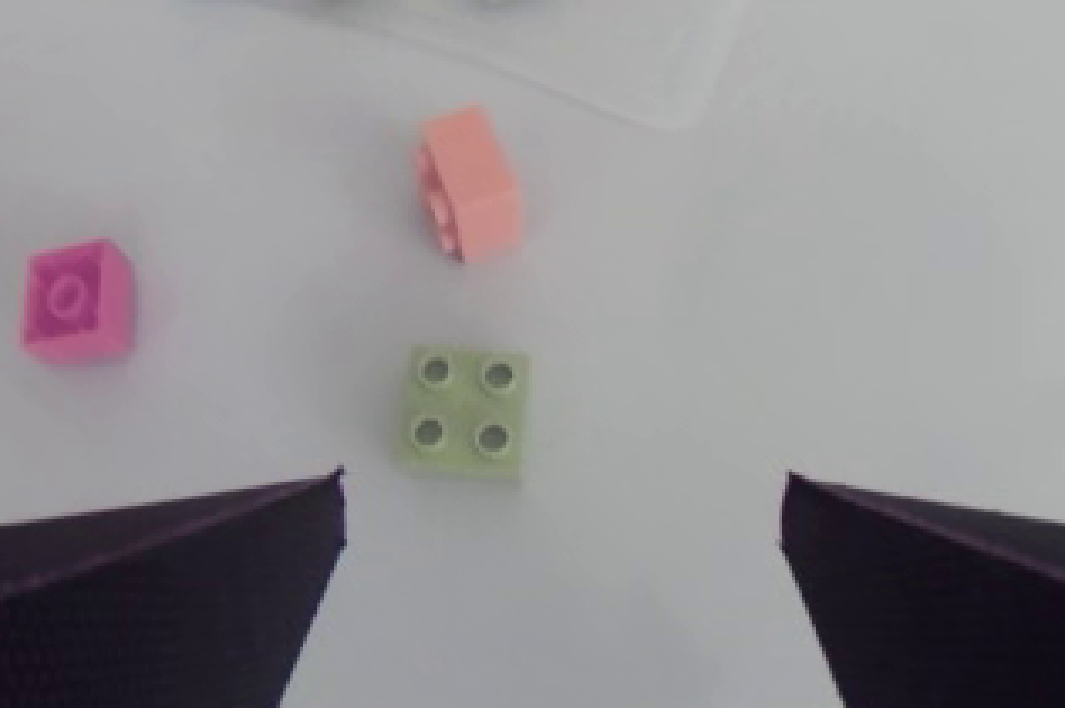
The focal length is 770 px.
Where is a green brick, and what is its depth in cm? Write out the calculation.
Location: (470, 406)
Edge pixels: (460, 474), (469, 353)
Apparent span = √((469 − 460)² + (474 − 353)²) = 121 px
Physical span ≈ 3.1 cm
Distance from the camera = focal length × physical span / apparent span = 770 × 3.1 / 121 = 19.7 cm
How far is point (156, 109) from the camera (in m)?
0.247
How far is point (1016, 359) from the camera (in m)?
0.220
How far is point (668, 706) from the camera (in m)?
0.178
